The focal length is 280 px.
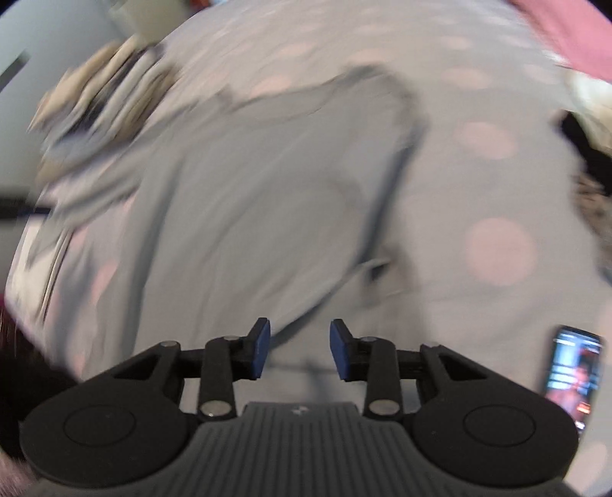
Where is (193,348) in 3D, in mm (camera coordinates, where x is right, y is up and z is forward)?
(-106, -85, 249)

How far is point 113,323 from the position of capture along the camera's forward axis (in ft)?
0.930

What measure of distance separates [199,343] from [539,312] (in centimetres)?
30.9

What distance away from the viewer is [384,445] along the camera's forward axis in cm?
4.5

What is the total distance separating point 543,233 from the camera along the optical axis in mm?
200

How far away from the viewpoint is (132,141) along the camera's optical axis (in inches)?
18.05

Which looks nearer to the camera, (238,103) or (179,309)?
(179,309)

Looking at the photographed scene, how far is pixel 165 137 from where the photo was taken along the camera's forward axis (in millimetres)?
417

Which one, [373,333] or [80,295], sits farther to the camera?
[80,295]

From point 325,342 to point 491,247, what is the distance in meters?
0.167

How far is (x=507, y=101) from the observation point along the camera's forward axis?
10.53 inches

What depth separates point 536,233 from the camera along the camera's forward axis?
0.202 metres

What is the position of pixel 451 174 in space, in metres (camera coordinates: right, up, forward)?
(0.147, 0.085, 0.249)

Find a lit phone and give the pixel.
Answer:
[574,375]

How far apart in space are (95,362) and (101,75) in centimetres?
55.6

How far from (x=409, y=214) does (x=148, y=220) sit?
313 millimetres

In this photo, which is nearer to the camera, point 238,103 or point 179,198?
point 179,198

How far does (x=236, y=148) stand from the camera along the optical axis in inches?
13.53
